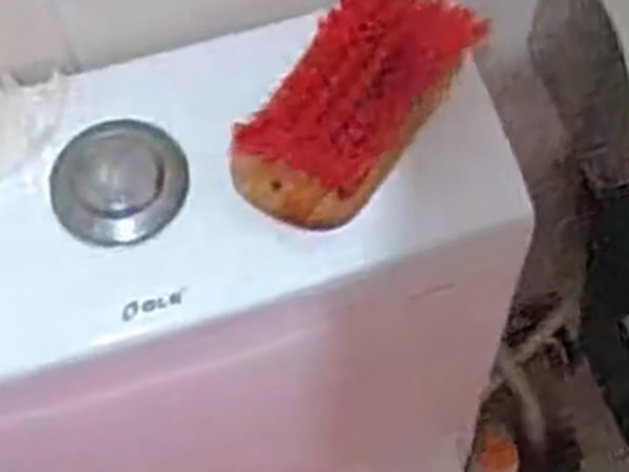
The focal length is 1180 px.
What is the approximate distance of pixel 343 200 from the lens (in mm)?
489

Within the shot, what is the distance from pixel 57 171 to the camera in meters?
0.51

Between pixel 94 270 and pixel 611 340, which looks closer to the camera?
pixel 94 270

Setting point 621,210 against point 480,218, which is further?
point 621,210

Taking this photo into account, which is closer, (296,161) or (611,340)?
(296,161)

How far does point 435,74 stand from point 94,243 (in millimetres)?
161

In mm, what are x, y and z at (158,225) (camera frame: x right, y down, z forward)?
(-67, -5, 506)

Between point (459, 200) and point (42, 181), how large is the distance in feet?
0.59

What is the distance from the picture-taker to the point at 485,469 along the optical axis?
0.95 metres

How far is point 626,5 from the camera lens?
0.55 m

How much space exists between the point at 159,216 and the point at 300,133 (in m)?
0.07

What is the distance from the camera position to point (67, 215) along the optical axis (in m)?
0.51

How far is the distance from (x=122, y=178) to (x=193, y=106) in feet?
0.15

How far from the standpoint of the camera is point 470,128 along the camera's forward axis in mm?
522

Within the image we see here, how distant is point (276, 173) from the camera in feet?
1.61

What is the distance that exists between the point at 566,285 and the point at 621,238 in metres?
0.17

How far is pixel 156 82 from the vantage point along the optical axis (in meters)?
0.53

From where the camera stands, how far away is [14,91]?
52.9 cm

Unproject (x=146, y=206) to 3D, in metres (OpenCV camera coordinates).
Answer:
(-0.072, -0.013, 0.507)

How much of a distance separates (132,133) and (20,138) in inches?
1.96

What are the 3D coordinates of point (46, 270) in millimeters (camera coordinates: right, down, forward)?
(-113, 14, 501)
